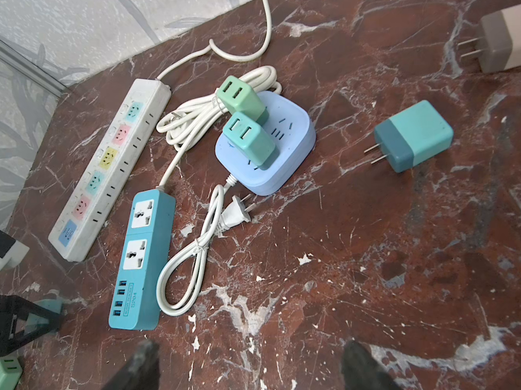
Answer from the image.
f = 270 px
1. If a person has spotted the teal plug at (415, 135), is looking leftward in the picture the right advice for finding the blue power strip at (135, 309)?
yes
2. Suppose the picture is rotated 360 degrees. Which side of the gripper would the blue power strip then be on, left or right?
left
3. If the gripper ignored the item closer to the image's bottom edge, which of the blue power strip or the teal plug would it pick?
the teal plug
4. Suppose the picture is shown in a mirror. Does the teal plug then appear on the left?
yes
